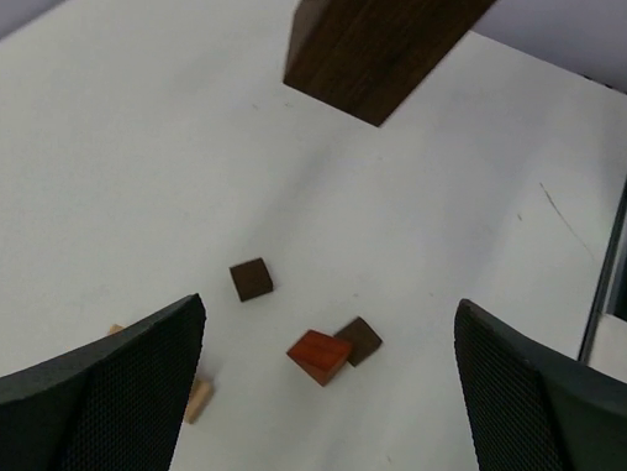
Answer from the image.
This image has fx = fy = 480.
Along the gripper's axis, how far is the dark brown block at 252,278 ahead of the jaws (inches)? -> 6.3 in.
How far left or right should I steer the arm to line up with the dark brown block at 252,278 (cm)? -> Left 7.5 cm.
